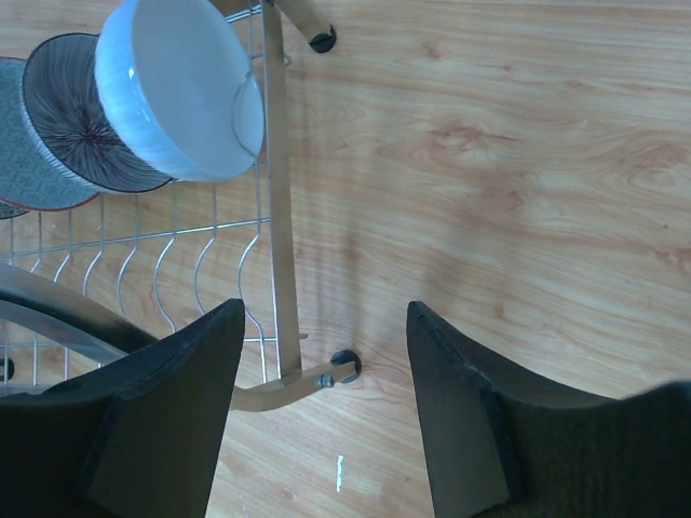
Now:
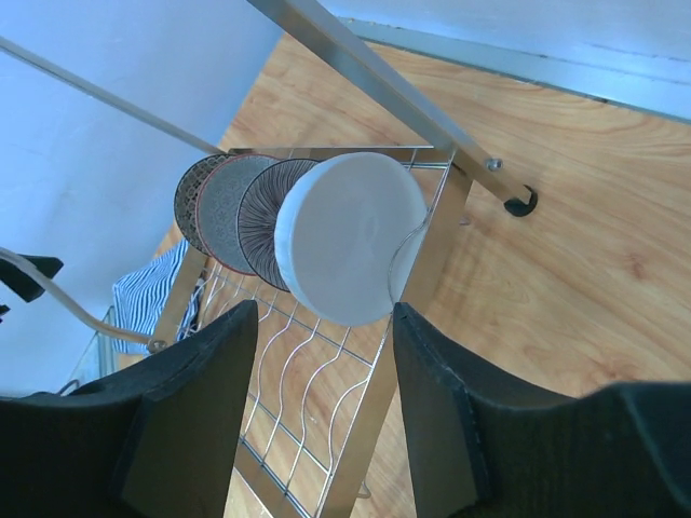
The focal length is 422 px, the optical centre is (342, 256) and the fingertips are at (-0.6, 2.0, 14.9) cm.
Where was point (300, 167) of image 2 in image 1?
[72, 47]
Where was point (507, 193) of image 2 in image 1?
[315, 26]
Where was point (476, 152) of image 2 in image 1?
out of view
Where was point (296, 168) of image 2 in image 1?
[69, 50]
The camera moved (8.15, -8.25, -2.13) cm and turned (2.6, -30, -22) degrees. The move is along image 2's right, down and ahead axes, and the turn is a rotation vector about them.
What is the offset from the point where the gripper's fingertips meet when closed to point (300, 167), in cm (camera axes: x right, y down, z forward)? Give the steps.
In image 1: (72, 47)
Lens distortion: small
Corrected for the turn = (72, 47) rotated by (-2.6, 30, 22) degrees = (397, 58)
Shift in y = 58 - 167 = -109 px
Pixels from centre = 58 - 256 = -198 px
Depth = (focal length * move down - pixels from centre * move ahead) / shift = (422 * (-8.25) - (-198) * (-2.13)) / (-109) = (-3481.5 - 421.74) / (-109) = -3903.24 / (-109) = 35.8 cm
Right of the camera = (x - centre x) * depth / focal length = (300 - 342) * 35.8 / 422 = -3.6 cm
Down from the camera = (y - centre y) * depth / focal length = (167 - 256) * 35.8 / 422 = -7.6 cm
Offset = (right, down, depth) - fingertips = (-3.6, -7.6, 35.8) - (-0.6, 2.0, 14.9) = (-3.0, -9.6, 20.9) cm
Is that point where the fingertips would close? no
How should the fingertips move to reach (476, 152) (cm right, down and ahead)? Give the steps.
In image 1: out of view, so can't triangulate
Depth ~ 26.2 cm
Right of the camera = (x - centre x) * depth / focal length = (476 - 342) * 26.2 / 422 = 8.3 cm
Down from the camera = (y - centre y) * depth / focal length = (152 - 256) * 26.2 / 422 = -6.5 cm
Offset = (right, down, depth) - fingertips = (8.3, -6.5, 26.2) - (-0.6, 2.0, 14.9) = (8.9, -8.5, 11.3) cm
Is that point where the fingertips would close? no
